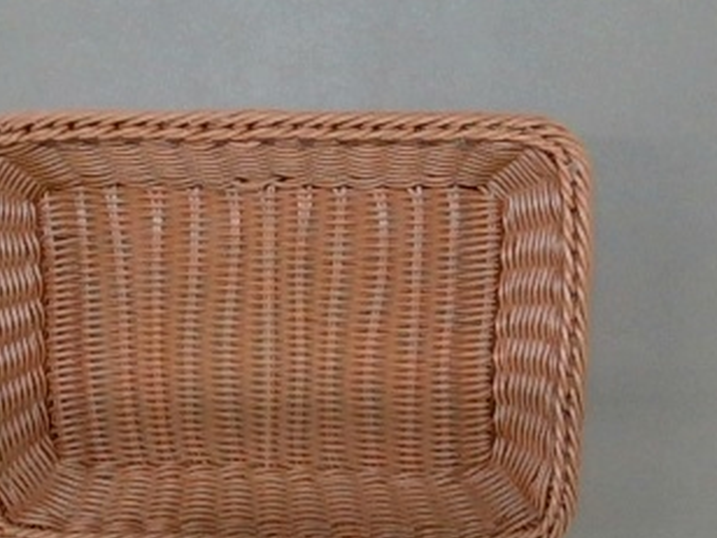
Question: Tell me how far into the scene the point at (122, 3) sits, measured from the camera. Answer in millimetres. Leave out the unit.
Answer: 526

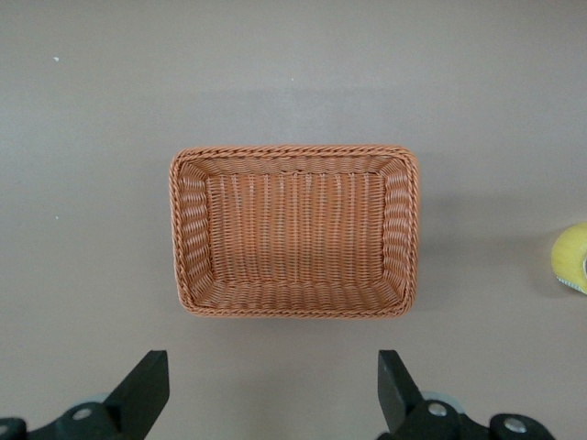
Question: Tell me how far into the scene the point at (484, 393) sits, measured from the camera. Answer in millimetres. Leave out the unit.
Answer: 587

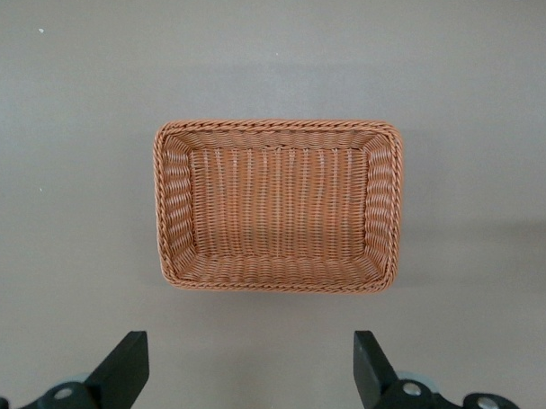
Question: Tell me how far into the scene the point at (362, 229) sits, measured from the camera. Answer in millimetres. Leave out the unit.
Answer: 549

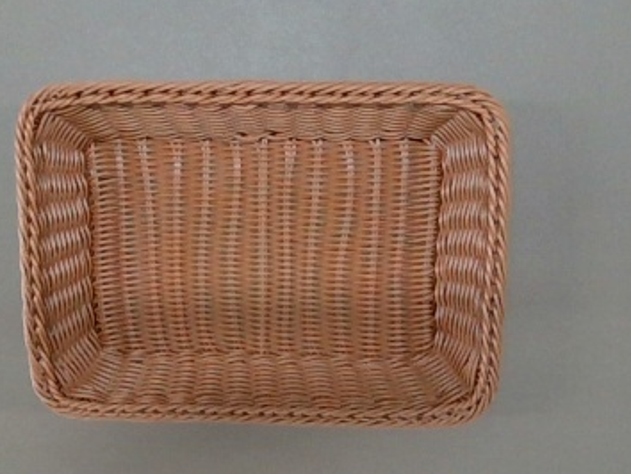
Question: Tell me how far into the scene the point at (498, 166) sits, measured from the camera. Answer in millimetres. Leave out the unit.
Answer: 490

